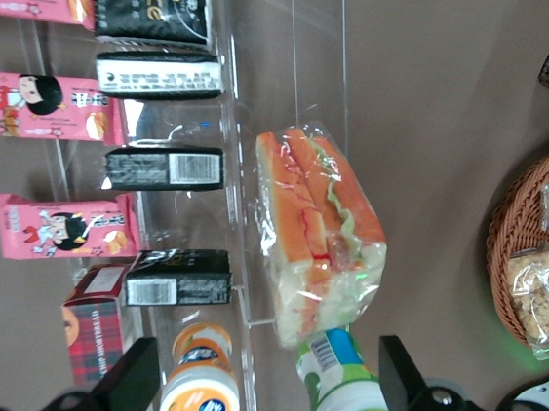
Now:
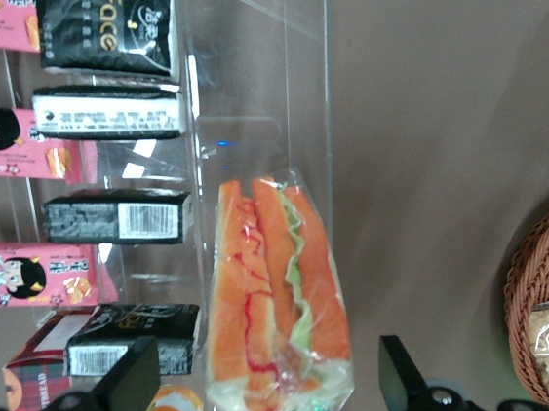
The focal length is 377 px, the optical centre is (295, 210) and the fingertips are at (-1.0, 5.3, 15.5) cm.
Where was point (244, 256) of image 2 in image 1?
[291, 184]
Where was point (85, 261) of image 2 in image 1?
[122, 216]
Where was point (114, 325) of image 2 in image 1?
[162, 263]
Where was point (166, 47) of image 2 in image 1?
[203, 18]
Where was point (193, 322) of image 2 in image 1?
[227, 262]
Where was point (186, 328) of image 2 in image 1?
[223, 266]
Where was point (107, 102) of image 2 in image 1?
[160, 65]
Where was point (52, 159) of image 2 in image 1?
[90, 123]
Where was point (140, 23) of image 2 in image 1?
out of view
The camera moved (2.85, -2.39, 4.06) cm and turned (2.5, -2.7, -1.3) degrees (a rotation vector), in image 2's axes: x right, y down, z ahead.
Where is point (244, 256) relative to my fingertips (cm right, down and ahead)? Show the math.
Match in image 1: (291, 184)
Lens distortion: small
Without the rotation = (291, 184) rotated by (-2.5, 2.7, 1.3) degrees = (309, 201)
Parallax in x = 309 - 244 = 65 px
Pixels from centre = 309 - 295 = 14 px
Depth = (focal length · move right - pixels from centre · move ahead) / parallax = (377 · 2.85 - 14 · 4.06) / 65 = (1074.45 - 56.84) / 65 = 1017.61 / 65 = 15.7 cm
Right of the camera = (x - centre x) · depth / focal length = (244 - 295) · 15.7 / 377 = -2.1 cm
Down from the camera = (y - centre y) · depth / focal length = (256 - 210) · 15.7 / 377 = 1.9 cm
Offset = (right, down, depth) - fingertips = (-2.1, 1.9, 15.7) - (-1.0, 5.3, 15.5) = (-1.1, -3.4, 0.2) cm
Between the fingers? no
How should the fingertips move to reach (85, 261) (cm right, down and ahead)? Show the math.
Match in image 1: (122, 216)
Lens distortion: small
Without the rotation = (122, 216) rotated by (-2.5, 2.7, 1.3) degrees = (143, 229)
Parallax in x = 143 - 85 = 58 px
Pixels from centre = 143 - 295 = -152 px
Depth = (focal length · move right - pixels from centre · move ahead) / parallax = (377 · 2.85 - (-152) · 4.06) / 58 = (1074.45 - (-617.12)) / 58 = 1691.57 / 58 = 29.2 cm
Right of the camera ≈ -16.5 cm
Down from the camera ≈ 4.0 cm
Offset = (right, down, depth) - fingertips = (-16.5, 4.0, 29.2) - (-1.0, 5.3, 15.5) = (-15.5, -1.3, 13.7) cm
Between the fingers? no
